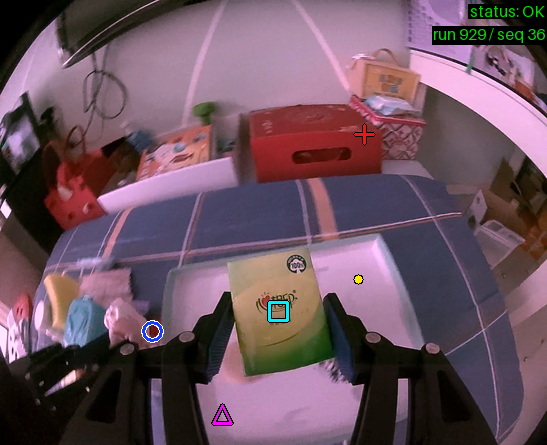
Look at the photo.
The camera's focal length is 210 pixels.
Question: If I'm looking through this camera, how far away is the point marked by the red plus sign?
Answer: ~44 centimeters

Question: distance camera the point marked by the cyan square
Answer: ~10 centimeters

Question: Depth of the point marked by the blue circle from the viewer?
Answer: ~22 centimeters

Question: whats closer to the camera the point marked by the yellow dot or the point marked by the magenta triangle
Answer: the point marked by the magenta triangle

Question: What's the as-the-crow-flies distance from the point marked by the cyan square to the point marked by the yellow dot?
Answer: ~19 centimeters

